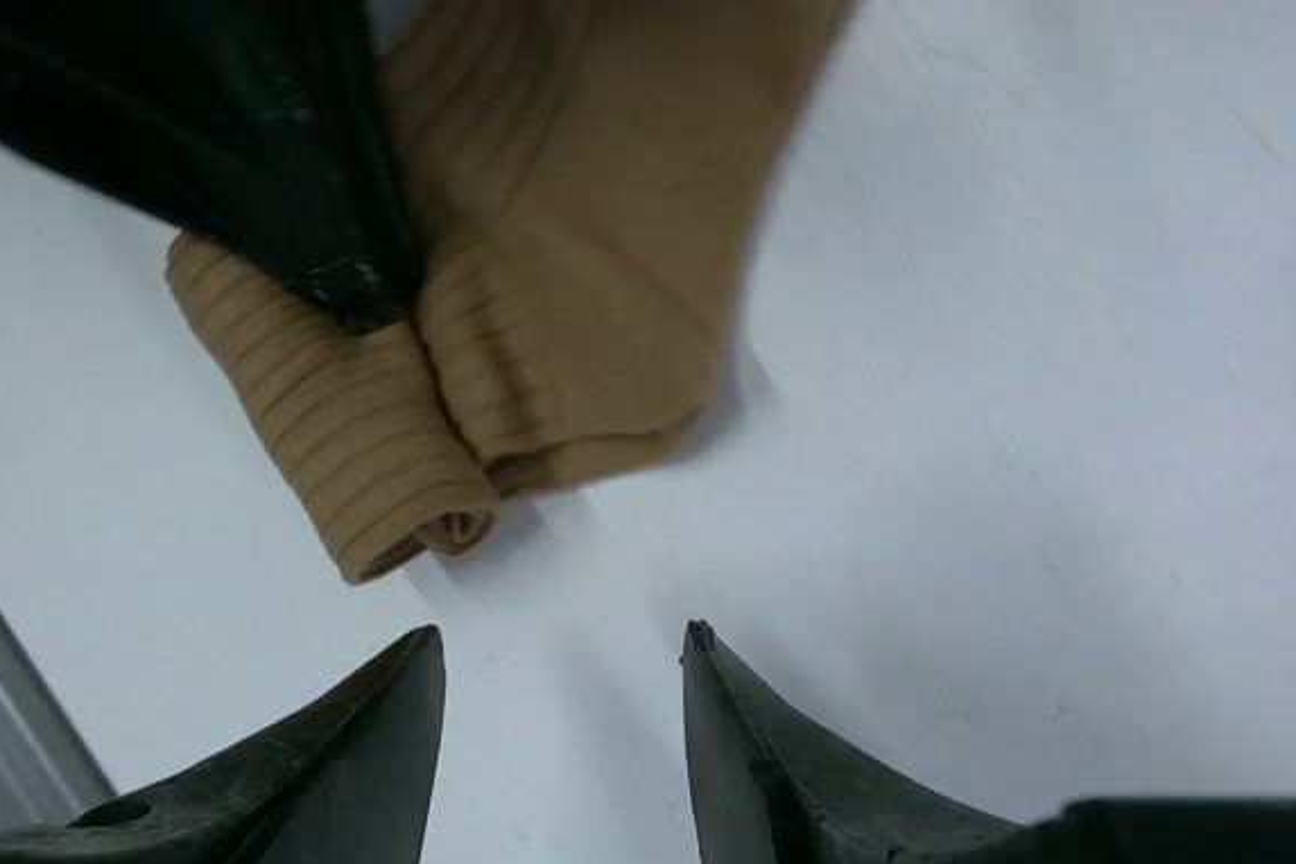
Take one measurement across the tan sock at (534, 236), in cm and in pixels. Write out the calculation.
Physical span ≈ 13.1 cm
Edges: (247, 412), (820, 62)
Span in the image = sqrt((820 - 247)^2 + (412 - 62)^2) = 671 px
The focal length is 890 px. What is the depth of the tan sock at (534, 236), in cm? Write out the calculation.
Distance from the camera = focal length * physical span / span in the image = 890 * 13.1 / 671 = 17.4 cm
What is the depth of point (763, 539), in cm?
18.9
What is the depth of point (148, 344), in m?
0.226
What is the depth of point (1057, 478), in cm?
16.9
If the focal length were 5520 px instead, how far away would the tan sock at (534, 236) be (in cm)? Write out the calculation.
Distance from the camera = focal length * physical span / span in the image = 5520 * 13.1 / 671 = 107.8 cm
